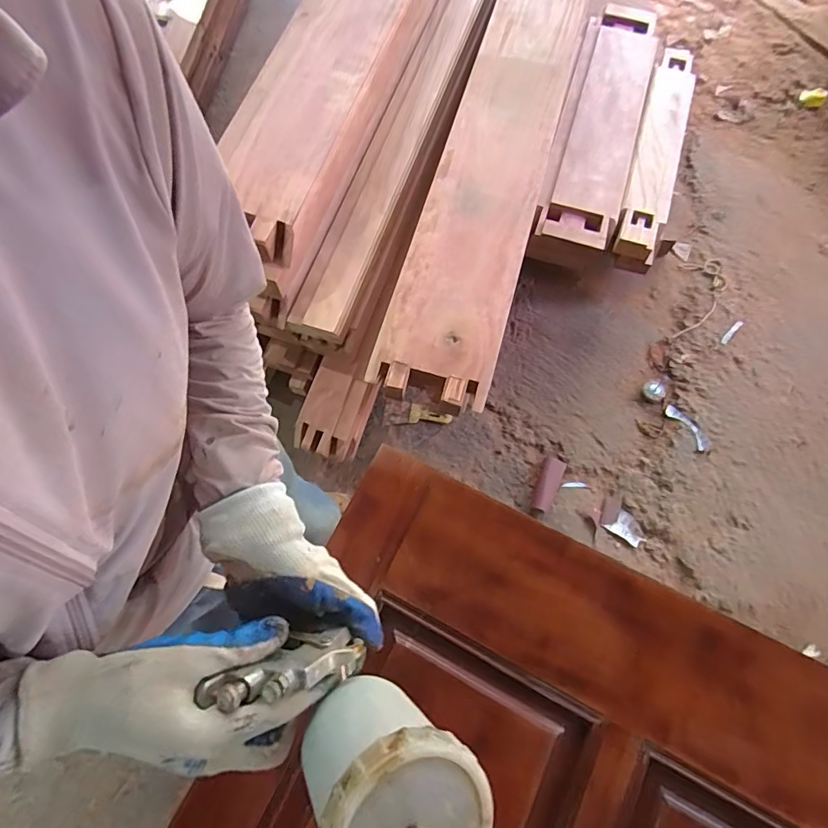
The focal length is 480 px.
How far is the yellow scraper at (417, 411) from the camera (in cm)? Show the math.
Endpoints: (383, 413), (453, 417)
True span ≈ 20.5 cm
Span in the image = √((453 - 383)² + (417 - 413)²) = 70 px
Depth = focal length · true span / span in the image = 480 · 20.5 / 70 = 140.6 cm
